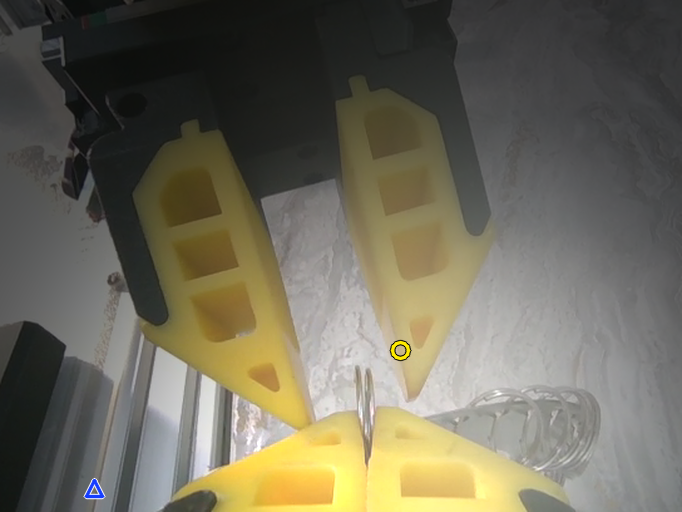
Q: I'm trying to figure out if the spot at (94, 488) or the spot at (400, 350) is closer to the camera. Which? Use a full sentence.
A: Out of the spot at (94, 488) and the spot at (400, 350), closest to the camera is the spot at (400, 350).
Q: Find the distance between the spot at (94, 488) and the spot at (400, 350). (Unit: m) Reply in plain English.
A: Straight-line distance, the spot at (94, 488) to the spot at (400, 350): 0.225 m.
